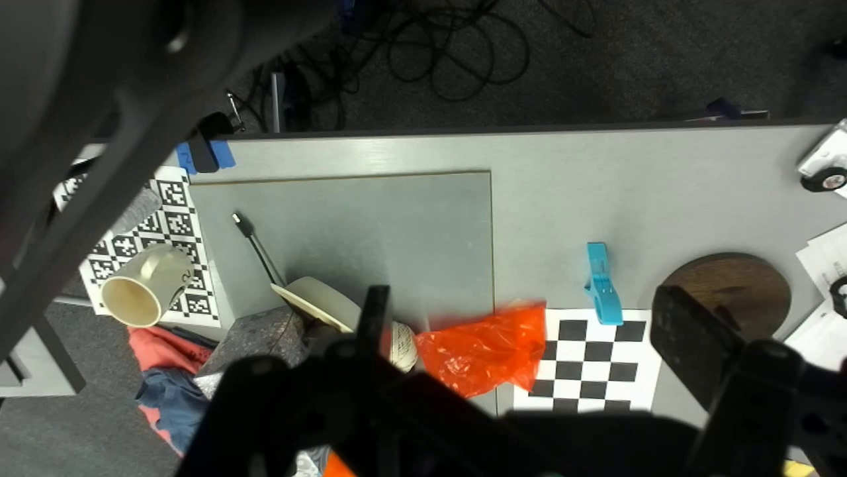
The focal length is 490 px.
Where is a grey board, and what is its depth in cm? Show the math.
Pixel: (395, 230)
Opposite edges: (215, 261), (491, 250)
Size in the image = sqrt((491 - 215)^2 + (261 - 250)^2) = 276 px
Actual size: about 41.9 cm
Depth = focal length * actual size / size in the image = 490 * 41.9 / 276 = 74.4 cm
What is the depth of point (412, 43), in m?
1.29
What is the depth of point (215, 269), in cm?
75.4
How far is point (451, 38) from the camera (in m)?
1.27
